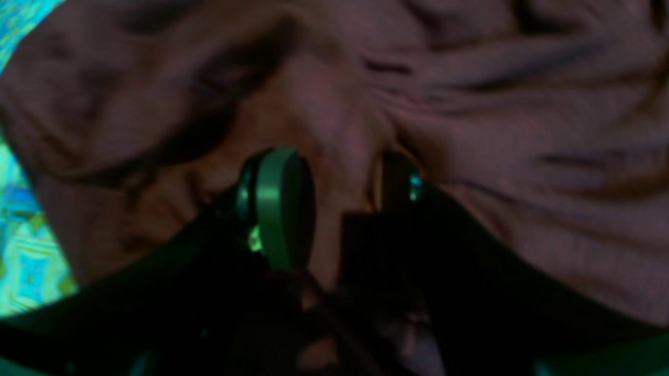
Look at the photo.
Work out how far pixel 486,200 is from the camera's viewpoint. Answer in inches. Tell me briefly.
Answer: Seen from the camera, pixel 486,200 lies at a depth of 5 inches.
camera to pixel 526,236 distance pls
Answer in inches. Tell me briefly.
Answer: Pixel 526,236 has a depth from the camera of 5 inches.
